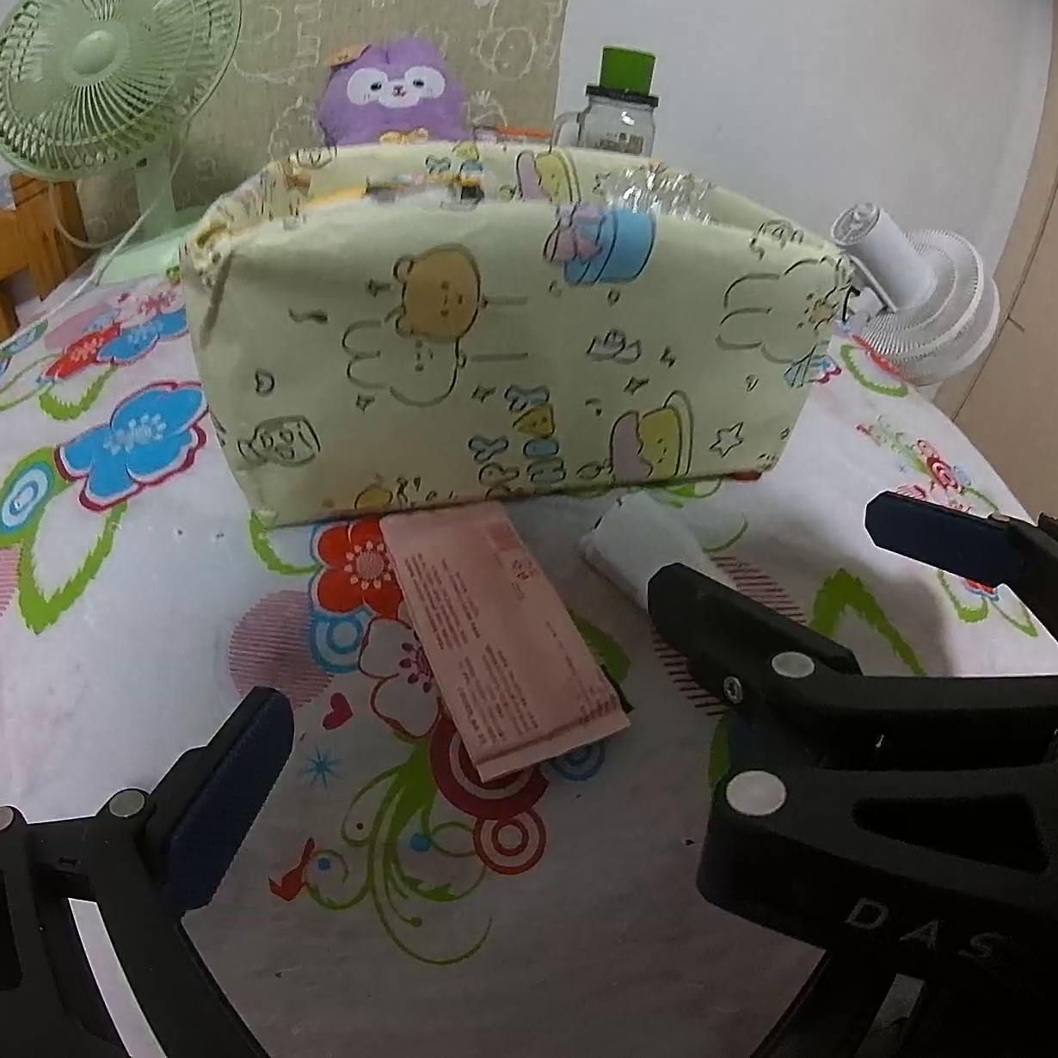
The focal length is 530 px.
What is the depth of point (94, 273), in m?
0.314
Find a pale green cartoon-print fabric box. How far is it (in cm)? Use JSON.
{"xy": [503, 353], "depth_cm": 12.8}
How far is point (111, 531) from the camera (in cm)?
15.8
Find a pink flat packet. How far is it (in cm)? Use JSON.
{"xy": [503, 655], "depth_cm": 13.2}
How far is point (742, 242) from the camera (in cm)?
11.6
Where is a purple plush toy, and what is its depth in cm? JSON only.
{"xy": [396, 95], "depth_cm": 34.2}
